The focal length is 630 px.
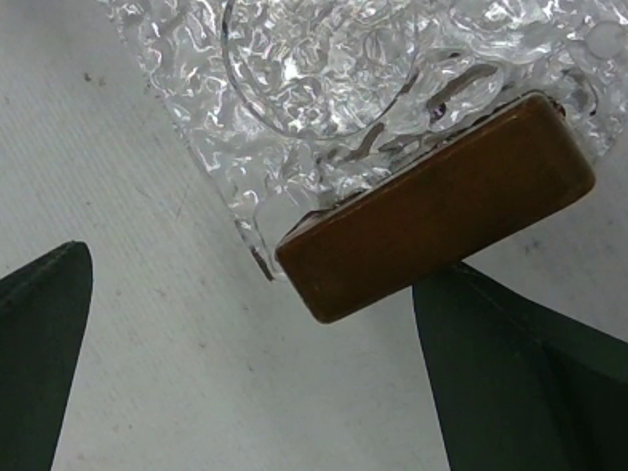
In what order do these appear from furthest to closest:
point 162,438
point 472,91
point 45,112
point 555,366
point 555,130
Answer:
point 162,438, point 45,112, point 472,91, point 555,130, point 555,366

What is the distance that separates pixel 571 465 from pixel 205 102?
16.5 centimetres

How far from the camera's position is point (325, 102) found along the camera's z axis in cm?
19.2

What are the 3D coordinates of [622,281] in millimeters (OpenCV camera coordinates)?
(87, 13, 186)

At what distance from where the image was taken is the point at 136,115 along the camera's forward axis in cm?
22.1

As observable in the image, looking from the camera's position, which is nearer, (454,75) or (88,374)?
(454,75)

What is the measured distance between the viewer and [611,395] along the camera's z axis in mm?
72

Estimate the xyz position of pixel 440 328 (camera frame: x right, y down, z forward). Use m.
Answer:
(0.025, 0.018, 0.132)

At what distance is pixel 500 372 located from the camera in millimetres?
101

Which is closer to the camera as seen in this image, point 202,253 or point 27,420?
point 27,420

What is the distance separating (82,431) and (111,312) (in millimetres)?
61

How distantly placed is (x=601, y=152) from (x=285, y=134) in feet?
0.301

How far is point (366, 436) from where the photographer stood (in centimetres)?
22.6

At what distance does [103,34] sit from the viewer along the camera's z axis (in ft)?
0.709

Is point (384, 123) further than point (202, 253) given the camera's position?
No

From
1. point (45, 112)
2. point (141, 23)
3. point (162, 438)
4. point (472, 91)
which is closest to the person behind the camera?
point (472, 91)

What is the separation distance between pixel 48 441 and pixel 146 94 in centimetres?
13.3

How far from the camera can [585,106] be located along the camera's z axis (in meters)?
0.175

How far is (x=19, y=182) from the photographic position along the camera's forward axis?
246 mm

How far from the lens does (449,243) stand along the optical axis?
4.49 inches

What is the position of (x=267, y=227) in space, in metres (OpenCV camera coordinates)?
(-0.016, -0.003, 0.216)

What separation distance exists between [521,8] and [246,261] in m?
0.119

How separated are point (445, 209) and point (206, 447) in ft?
0.575
